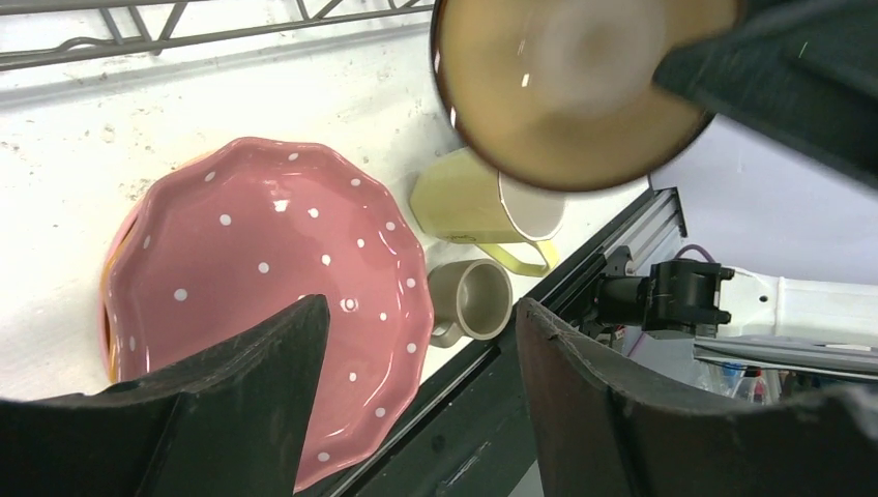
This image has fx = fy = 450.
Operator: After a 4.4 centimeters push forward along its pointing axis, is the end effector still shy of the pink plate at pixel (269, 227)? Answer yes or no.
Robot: yes
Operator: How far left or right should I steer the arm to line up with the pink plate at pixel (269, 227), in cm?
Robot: Laterally, the pink plate at pixel (269, 227) lies away from the gripper tips by 9.4 centimeters left.
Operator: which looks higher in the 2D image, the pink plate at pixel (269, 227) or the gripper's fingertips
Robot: The pink plate at pixel (269, 227) is higher in the 2D image.
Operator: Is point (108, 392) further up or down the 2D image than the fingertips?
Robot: In the 2D image, point (108, 392) appears further down.
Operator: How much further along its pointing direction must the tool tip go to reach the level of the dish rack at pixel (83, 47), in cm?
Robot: Depth-wise, along the approach, the dish rack lies in front of the fingers by 15.6 centimeters.
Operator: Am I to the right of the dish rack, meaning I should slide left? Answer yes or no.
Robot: yes
